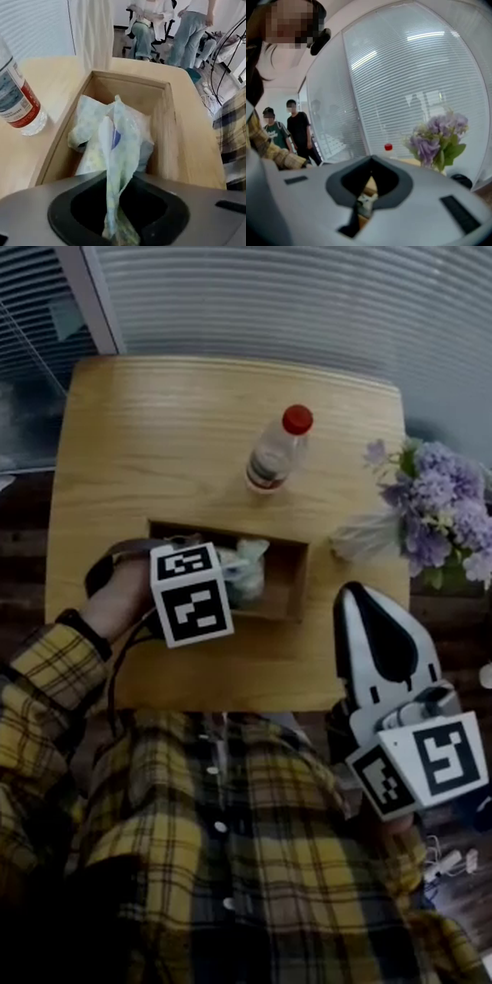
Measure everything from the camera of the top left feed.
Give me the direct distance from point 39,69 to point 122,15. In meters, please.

around 2.7 meters

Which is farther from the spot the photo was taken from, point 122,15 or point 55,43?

point 122,15

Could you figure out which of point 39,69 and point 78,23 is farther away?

point 39,69

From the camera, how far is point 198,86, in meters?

around 1.4 meters

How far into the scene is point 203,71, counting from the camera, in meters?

around 1.6 meters

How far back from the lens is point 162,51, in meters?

around 1.7 meters

